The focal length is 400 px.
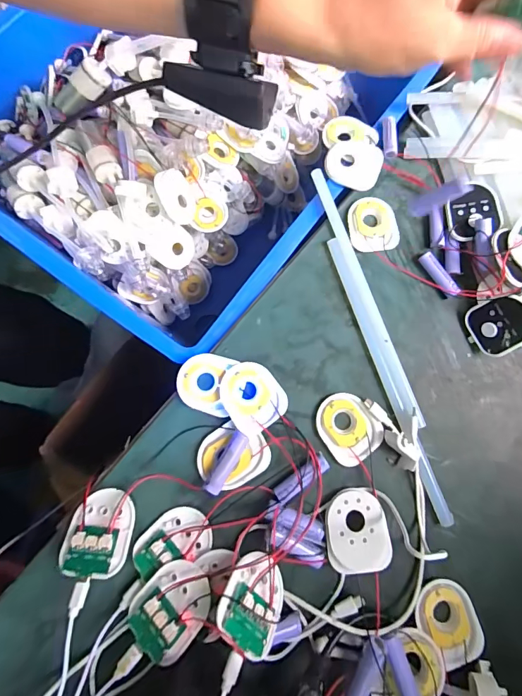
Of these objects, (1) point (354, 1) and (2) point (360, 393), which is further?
(2) point (360, 393)

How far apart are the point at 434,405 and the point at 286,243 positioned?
0.212 meters

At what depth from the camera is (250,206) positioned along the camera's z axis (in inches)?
23.31

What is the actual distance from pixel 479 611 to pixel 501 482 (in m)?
0.101

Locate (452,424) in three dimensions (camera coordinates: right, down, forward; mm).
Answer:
(176, 67, 369)

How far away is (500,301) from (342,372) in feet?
0.512

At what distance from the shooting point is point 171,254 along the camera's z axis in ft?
1.540

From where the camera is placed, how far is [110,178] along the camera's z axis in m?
0.407

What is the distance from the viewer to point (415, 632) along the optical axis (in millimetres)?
335

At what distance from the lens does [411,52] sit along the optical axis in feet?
0.604

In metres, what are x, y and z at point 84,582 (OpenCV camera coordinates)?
(-0.123, 0.162, 0.326)

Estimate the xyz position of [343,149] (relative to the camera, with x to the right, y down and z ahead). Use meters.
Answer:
(0.089, -0.213, 0.400)

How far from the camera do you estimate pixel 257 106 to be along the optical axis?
0.239 meters

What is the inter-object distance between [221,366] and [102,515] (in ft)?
0.471

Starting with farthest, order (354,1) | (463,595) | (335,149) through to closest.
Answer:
(335,149) > (463,595) > (354,1)

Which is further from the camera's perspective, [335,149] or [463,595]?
[335,149]

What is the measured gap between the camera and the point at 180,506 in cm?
35.8

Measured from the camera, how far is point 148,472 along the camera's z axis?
1.187 feet

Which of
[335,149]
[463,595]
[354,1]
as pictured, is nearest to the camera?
[354,1]

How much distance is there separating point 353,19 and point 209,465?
32.7 centimetres

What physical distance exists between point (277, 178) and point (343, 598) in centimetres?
47.5

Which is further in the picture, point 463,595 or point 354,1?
point 463,595

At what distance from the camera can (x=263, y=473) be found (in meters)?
0.362
